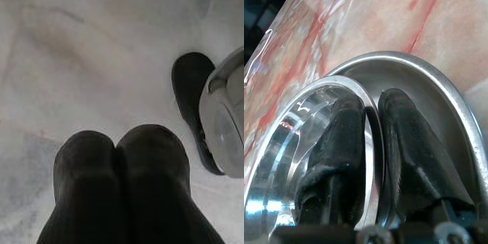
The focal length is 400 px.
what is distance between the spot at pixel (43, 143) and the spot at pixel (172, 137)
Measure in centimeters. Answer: About 56.3 centimetres
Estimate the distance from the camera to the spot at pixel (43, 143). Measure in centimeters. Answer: About 63.8 centimetres
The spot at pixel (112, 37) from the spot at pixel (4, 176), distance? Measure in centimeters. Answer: About 29.1 centimetres
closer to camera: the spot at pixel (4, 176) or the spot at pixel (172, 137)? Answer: The spot at pixel (172, 137)
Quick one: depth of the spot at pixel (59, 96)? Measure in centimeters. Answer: About 62.4 centimetres
